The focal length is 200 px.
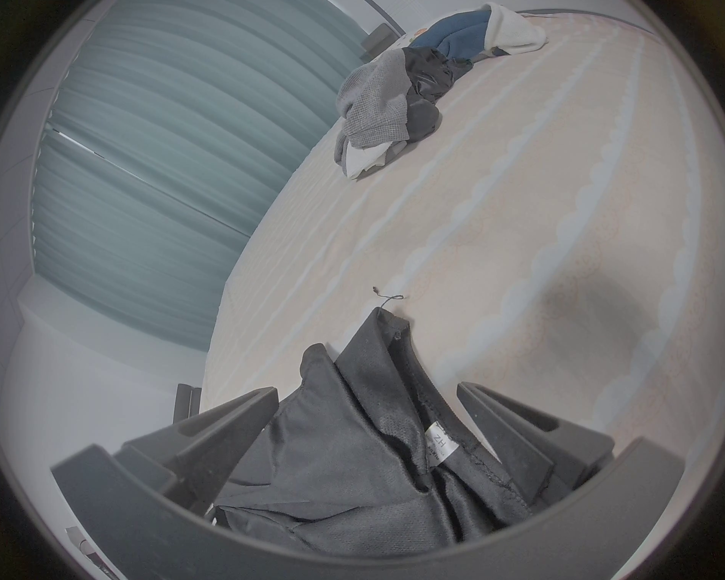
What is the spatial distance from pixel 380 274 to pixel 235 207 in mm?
1498

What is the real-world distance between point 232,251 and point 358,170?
5.024 feet

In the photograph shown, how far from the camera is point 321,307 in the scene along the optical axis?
0.231 m

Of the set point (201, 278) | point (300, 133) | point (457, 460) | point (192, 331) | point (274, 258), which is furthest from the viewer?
point (192, 331)

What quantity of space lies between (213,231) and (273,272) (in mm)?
1298

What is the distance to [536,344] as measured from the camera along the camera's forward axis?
8.1 cm

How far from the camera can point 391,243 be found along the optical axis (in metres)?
0.187

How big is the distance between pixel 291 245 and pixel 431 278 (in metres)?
0.352

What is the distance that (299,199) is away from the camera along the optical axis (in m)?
0.541

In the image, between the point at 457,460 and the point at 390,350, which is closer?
the point at 457,460

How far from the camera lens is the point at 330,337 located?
0.650 feet

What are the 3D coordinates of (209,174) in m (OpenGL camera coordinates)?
(-1.031, 0.777, -0.994)

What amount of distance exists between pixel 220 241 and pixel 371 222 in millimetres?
1582

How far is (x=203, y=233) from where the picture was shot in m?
1.219

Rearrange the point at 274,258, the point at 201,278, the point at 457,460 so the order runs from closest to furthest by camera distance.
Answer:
1. the point at 457,460
2. the point at 274,258
3. the point at 201,278

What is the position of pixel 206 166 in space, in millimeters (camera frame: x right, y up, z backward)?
(-1035, 819, -955)

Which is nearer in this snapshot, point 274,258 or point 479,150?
point 479,150

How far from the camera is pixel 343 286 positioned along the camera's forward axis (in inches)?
8.48

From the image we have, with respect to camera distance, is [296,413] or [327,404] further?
[296,413]

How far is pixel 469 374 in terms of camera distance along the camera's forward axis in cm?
10.1

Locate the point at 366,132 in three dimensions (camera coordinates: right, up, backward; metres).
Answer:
(0.005, 0.204, -0.215)

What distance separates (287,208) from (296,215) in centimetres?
18.0

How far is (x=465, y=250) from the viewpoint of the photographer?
0.131 meters
